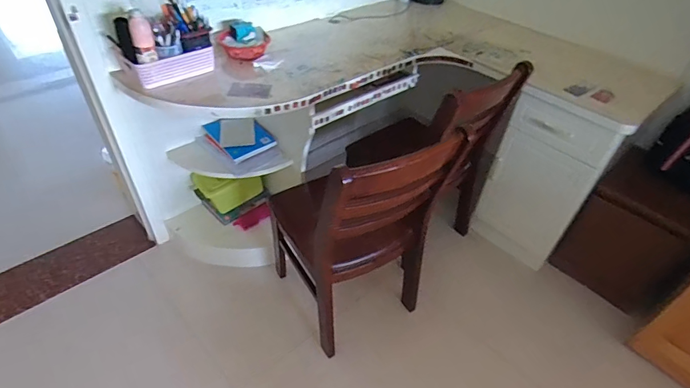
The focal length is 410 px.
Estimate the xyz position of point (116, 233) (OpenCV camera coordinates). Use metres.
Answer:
(-0.992, 0.175, 1.778)

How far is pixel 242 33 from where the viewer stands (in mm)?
1434

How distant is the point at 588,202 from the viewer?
1588 millimetres

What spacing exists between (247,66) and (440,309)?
118.8 centimetres

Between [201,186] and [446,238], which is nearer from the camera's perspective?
[201,186]

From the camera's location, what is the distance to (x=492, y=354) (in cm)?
159.9

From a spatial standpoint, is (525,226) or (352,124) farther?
(352,124)

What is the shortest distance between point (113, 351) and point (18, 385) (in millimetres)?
286

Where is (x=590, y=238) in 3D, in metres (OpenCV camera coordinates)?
(1.032, 0.187, 1.685)

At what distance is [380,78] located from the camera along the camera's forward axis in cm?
151.6

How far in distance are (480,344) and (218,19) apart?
1.566 metres

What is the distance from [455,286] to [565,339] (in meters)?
0.533

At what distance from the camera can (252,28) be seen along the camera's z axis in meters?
1.450

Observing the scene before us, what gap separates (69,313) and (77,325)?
2.27 inches

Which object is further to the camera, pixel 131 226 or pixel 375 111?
pixel 375 111

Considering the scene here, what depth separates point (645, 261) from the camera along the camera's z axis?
5.375ft

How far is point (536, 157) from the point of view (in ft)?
5.078

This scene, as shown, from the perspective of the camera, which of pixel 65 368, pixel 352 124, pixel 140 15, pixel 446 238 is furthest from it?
pixel 352 124

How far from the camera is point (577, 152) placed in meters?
1.406

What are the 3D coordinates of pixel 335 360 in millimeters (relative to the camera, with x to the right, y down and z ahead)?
(-36, 641, 1530)

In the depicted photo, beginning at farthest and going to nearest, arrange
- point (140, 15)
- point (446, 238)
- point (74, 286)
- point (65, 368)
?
1. point (446, 238)
2. point (74, 286)
3. point (65, 368)
4. point (140, 15)

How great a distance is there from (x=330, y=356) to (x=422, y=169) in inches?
32.32

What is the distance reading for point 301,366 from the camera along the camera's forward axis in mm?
1473
